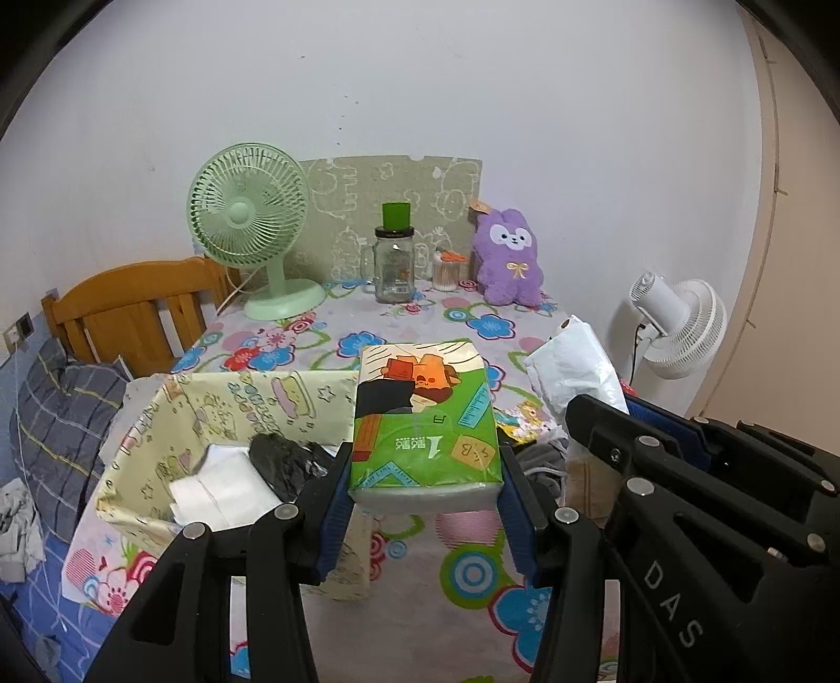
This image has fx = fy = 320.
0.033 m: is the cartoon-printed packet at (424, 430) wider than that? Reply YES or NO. YES
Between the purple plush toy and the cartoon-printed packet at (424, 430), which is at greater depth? the purple plush toy
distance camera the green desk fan 0.385 m
